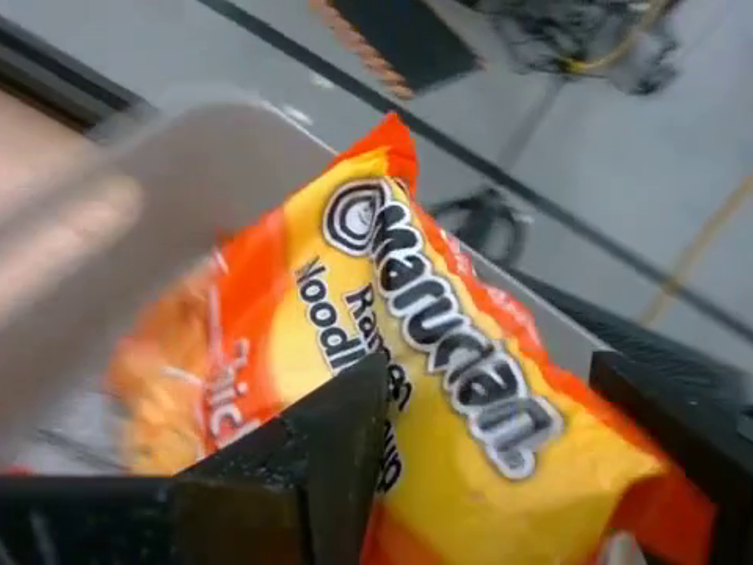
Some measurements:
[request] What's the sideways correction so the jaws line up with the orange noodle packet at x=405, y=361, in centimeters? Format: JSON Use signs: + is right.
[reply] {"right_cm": -1.6}
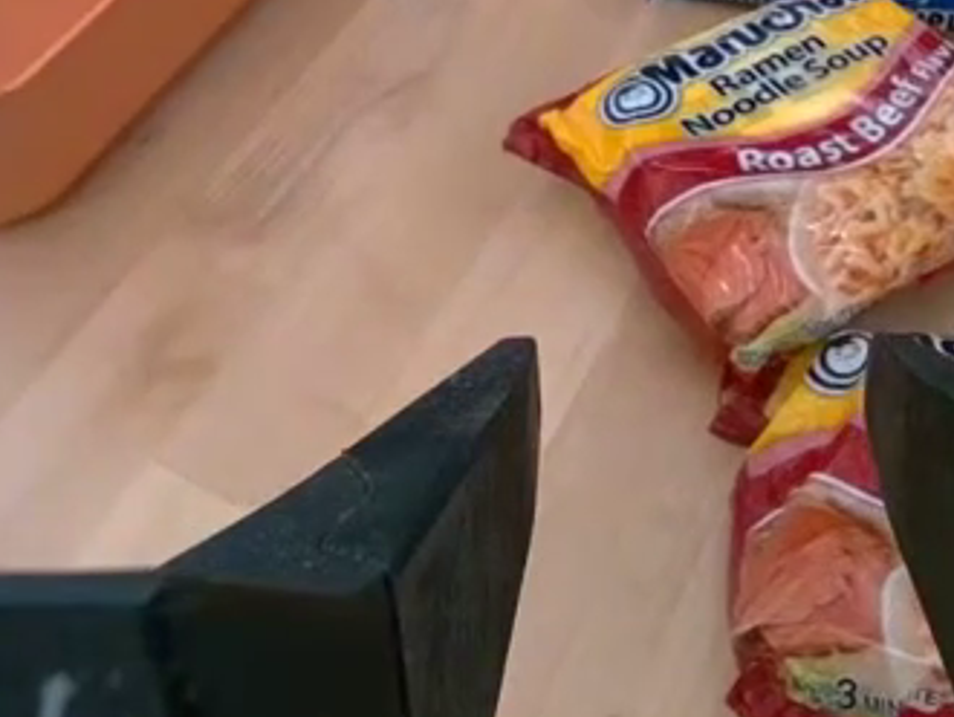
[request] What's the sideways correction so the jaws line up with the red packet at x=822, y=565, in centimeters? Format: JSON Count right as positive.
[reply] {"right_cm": 2.7}
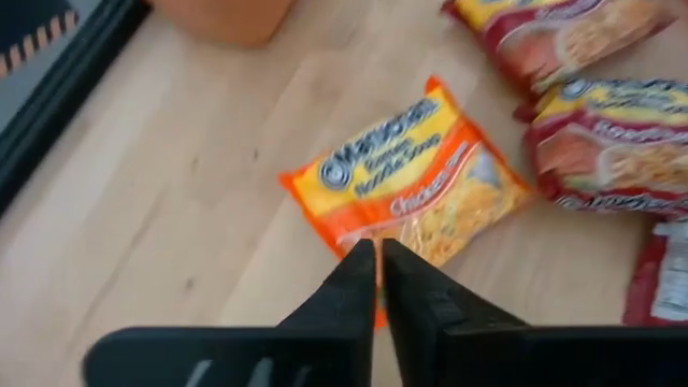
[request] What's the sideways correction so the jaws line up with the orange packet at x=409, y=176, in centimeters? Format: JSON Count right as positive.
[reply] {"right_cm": 3.1}
